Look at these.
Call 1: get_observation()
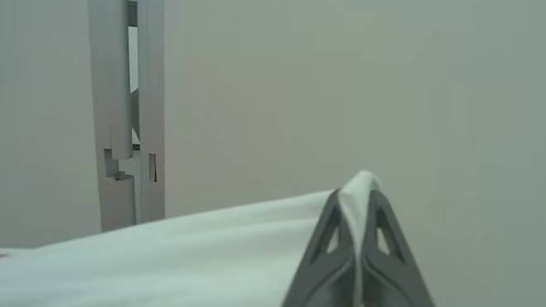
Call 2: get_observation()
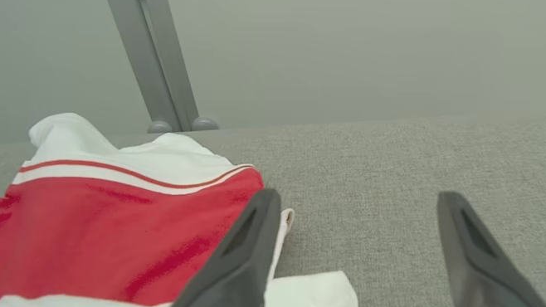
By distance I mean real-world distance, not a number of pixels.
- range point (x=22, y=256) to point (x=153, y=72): 47.4 centimetres
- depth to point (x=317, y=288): 16.6 centimetres
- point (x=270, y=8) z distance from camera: 57.9 centimetres
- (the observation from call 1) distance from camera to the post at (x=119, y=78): 51.8 centimetres
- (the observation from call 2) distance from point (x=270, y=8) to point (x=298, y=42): 6.1 centimetres
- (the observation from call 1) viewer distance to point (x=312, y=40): 48.4 centimetres
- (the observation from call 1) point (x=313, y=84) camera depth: 49.2 centimetres
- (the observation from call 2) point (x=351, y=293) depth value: 15.9 centimetres
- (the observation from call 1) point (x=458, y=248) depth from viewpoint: 50.6 centimetres
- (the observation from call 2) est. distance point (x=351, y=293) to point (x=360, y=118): 52.1 centimetres
